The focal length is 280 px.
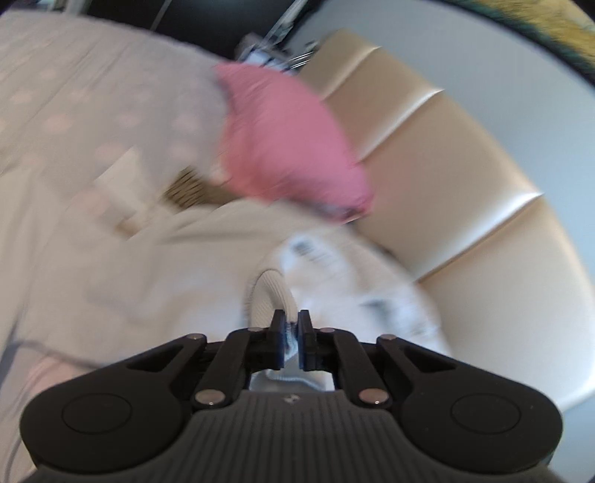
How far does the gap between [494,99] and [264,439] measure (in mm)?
969

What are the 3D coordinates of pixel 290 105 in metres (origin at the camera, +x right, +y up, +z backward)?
(-0.013, 0.434, -0.754)

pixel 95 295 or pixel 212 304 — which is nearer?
pixel 212 304

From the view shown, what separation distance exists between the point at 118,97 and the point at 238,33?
169.3 cm

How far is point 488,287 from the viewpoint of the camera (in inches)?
19.93

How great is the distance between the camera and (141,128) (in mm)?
541

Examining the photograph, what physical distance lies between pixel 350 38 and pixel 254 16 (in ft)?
3.548

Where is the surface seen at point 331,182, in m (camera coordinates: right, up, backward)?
(0.099, 0.182, -0.725)

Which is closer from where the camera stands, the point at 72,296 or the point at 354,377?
the point at 354,377

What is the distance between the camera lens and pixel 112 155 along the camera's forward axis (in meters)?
0.449

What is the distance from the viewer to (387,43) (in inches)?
38.58

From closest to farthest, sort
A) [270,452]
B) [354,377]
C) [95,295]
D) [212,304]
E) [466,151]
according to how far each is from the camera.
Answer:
1. [270,452]
2. [354,377]
3. [212,304]
4. [95,295]
5. [466,151]

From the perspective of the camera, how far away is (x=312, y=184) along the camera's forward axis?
0.705 meters

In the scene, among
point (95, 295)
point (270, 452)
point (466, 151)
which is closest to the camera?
point (270, 452)

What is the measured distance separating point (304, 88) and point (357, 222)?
50.0 centimetres

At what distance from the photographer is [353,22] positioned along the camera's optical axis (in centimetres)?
120.9

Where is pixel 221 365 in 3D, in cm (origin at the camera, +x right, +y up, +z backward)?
(-2.0, -3.2, -7.0)

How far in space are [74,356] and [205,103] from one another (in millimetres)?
824

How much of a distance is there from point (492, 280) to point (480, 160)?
0.301m

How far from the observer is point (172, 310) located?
261 mm

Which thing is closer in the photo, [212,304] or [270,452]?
[270,452]

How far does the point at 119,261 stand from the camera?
0.322 m

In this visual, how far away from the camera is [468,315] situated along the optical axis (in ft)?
1.746
